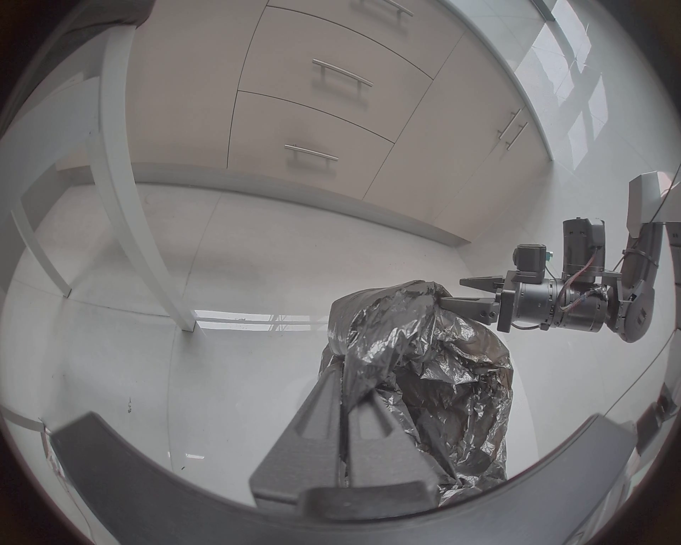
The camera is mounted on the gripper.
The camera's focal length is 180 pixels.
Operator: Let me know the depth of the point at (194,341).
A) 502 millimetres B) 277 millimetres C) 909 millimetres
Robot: B)
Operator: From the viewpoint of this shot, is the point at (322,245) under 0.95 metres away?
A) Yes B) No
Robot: A)
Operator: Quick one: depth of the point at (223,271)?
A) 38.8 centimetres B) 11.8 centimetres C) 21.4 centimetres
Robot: A)
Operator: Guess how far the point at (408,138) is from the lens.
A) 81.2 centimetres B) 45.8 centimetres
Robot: B)
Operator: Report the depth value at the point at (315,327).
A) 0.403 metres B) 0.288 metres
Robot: A)
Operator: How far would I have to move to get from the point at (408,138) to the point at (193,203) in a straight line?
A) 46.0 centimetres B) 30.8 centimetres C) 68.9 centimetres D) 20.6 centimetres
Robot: C)
